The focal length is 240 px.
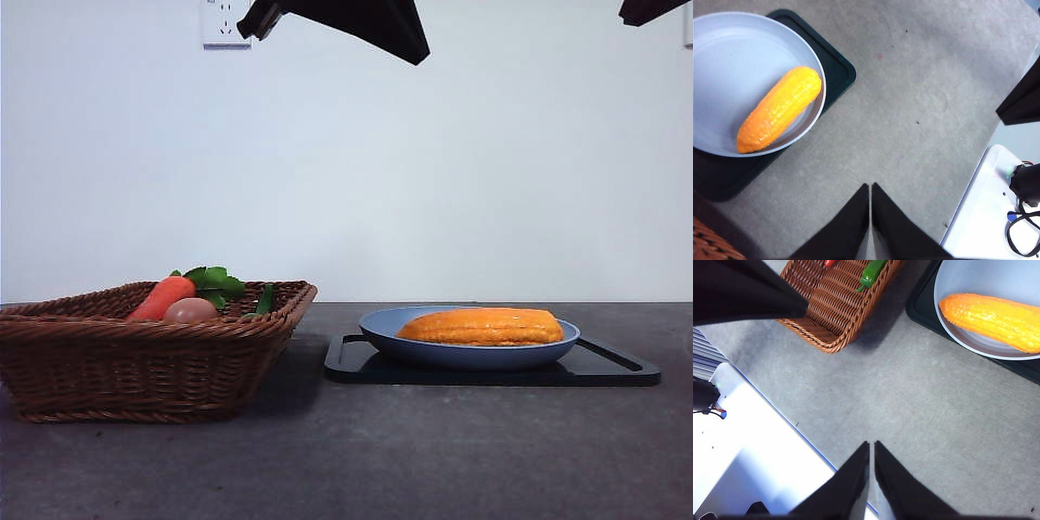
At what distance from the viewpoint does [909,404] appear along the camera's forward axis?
1.127 feet

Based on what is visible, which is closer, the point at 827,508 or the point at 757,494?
the point at 827,508

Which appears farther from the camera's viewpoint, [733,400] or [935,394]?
[733,400]

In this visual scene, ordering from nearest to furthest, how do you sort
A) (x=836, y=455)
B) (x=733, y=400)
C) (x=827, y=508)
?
(x=827, y=508) < (x=836, y=455) < (x=733, y=400)

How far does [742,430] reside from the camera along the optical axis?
1.552 feet

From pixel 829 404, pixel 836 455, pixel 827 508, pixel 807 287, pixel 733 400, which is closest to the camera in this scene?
pixel 827 508

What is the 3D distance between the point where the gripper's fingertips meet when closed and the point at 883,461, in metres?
0.028

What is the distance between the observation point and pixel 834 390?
1.323ft

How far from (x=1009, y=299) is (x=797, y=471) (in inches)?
15.63

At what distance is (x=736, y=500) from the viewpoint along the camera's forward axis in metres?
0.444

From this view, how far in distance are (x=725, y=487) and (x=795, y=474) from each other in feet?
0.553

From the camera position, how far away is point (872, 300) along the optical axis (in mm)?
335

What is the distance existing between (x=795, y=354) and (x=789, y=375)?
1.58 inches

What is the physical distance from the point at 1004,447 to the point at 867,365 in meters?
0.217

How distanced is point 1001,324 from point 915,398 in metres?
0.138

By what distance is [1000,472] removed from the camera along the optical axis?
28.2 centimetres

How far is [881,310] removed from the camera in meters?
0.394

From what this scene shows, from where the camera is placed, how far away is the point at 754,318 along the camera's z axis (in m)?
0.107

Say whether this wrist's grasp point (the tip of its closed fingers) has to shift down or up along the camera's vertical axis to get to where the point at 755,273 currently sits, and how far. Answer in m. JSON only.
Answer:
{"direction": "up", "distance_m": 0.076}

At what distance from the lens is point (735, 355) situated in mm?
529

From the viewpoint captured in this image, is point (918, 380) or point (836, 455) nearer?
point (918, 380)

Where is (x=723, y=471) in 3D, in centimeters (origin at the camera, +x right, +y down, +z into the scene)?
(-28.5, 16.0, 47.3)

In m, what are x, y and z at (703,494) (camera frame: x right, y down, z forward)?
(-0.333, 0.209, 0.484)

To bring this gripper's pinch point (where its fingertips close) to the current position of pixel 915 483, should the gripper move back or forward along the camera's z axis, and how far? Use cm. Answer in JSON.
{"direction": "back", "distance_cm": 4.3}

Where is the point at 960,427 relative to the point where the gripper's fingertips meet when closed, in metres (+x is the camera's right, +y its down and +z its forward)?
(0.113, 0.020, 0.186)

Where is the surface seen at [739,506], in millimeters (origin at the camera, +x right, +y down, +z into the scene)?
(-235, 211, 438)

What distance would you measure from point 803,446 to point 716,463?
0.711ft
